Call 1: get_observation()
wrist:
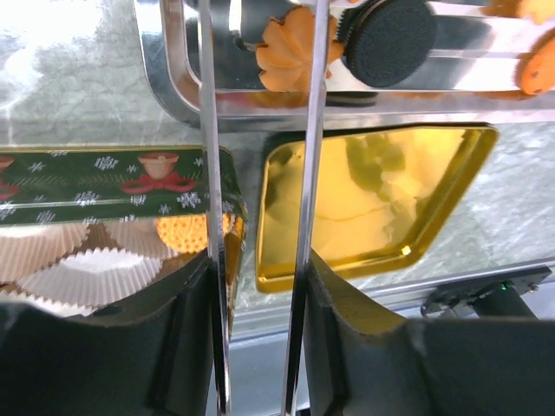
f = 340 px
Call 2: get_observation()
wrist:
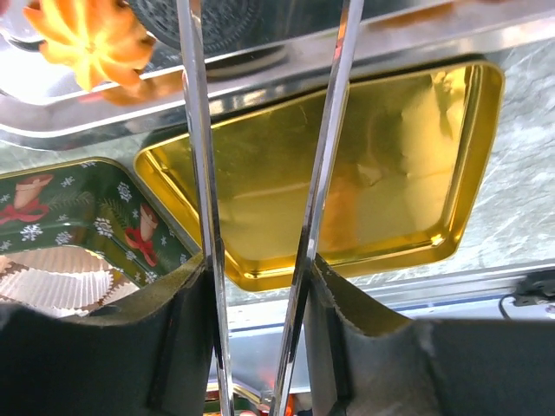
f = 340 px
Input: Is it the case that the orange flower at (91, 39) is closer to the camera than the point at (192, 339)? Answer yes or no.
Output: No
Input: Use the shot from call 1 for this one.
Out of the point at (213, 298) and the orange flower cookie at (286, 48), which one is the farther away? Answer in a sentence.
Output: Looking at the point at (213, 298) and the orange flower cookie at (286, 48), the one further back is the orange flower cookie at (286, 48).
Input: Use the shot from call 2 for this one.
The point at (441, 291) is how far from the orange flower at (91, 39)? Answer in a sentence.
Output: The segment joining the orange flower at (91, 39) and the point at (441, 291) has a length of 36.6 centimetres.
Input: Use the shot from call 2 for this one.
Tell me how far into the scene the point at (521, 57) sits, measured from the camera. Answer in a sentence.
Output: The point at (521, 57) has a depth from the camera of 14.8 centimetres.
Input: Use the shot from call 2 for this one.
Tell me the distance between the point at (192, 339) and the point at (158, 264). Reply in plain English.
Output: Straight-line distance, the point at (192, 339) to the point at (158, 264): 13.1 centimetres.
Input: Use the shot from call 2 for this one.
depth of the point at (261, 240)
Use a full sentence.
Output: The distance between the camera and the point at (261, 240) comes out to 25.9 centimetres.
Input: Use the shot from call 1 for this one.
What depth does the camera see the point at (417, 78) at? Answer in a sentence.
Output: The image puts the point at (417, 78) at a depth of 20.5 centimetres.
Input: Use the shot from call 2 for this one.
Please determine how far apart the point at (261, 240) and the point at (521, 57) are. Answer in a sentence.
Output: The vector from the point at (261, 240) to the point at (521, 57) has a length of 18.6 centimetres.
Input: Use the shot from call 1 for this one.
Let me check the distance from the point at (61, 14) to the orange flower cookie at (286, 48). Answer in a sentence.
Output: The 3D distance between the point at (61, 14) and the orange flower cookie at (286, 48) comes to 9.7 centimetres.
